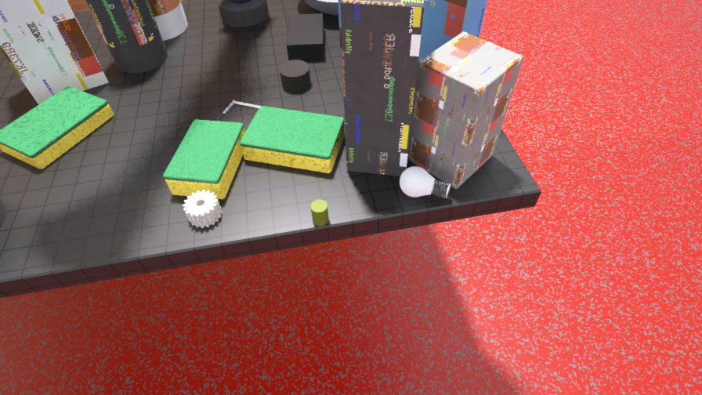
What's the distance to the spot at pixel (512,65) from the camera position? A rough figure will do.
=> 415 millimetres
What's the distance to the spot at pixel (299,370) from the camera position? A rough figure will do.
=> 1004 millimetres
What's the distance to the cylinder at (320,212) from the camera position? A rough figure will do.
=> 445 millimetres
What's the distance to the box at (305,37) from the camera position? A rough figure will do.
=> 651 millimetres
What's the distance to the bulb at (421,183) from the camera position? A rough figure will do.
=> 462 millimetres
